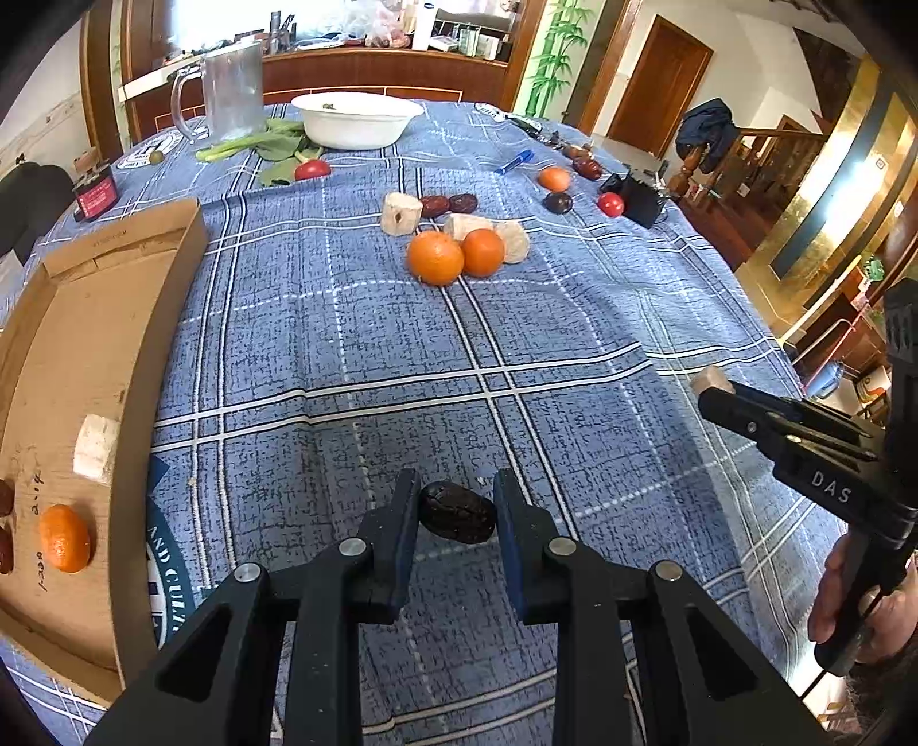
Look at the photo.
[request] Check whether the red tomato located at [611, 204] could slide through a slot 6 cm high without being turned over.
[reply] Yes
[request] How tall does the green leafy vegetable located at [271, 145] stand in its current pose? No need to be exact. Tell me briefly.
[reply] Its top is 2 cm up.
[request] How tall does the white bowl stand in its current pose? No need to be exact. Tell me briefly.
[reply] I'd say 6 cm.
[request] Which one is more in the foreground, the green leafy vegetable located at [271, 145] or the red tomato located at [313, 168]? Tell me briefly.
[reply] It's the red tomato.
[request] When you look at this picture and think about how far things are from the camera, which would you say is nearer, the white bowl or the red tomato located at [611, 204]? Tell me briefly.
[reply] The white bowl, it seems.
